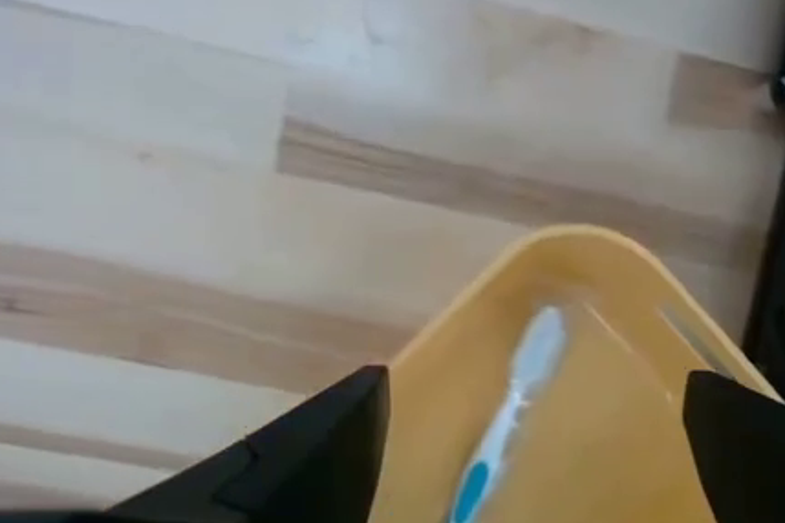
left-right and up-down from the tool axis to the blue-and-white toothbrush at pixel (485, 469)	left 0.9 centimetres and down 11.3 centimetres
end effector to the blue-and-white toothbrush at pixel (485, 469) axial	12.6 centimetres
